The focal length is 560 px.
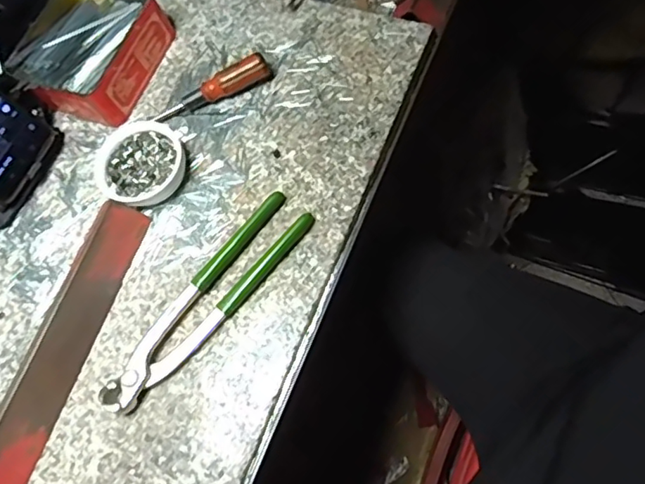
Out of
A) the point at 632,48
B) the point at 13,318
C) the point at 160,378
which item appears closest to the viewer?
the point at 160,378

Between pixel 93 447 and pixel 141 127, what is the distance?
25.7 cm

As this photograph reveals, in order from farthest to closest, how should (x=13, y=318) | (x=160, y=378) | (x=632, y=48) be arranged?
1. (x=632, y=48)
2. (x=13, y=318)
3. (x=160, y=378)

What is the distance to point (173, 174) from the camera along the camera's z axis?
1.538ft

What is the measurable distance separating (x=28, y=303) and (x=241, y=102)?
24.6cm

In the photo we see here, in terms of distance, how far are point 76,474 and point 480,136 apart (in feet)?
2.50

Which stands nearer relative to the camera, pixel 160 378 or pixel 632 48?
pixel 160 378

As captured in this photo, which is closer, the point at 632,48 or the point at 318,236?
the point at 318,236

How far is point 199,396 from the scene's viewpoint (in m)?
0.41

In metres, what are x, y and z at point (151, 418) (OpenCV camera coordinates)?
(-0.125, 0.129, 0.415)

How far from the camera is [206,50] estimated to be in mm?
538

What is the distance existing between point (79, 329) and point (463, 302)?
353 millimetres

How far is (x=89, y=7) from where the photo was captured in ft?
1.83

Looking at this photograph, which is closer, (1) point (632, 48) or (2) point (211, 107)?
(2) point (211, 107)

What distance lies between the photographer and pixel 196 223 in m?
0.47

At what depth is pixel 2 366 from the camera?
45.5 cm

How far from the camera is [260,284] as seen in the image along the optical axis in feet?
1.43

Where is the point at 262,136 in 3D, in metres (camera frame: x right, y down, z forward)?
(-0.052, -0.092, 0.486)

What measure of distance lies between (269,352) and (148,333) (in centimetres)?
9.6

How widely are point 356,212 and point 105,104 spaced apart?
0.24 metres

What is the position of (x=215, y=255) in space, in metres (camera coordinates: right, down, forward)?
(-0.085, 0.010, 0.450)

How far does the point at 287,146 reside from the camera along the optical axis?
0.48m

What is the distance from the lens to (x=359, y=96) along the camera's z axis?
483 mm
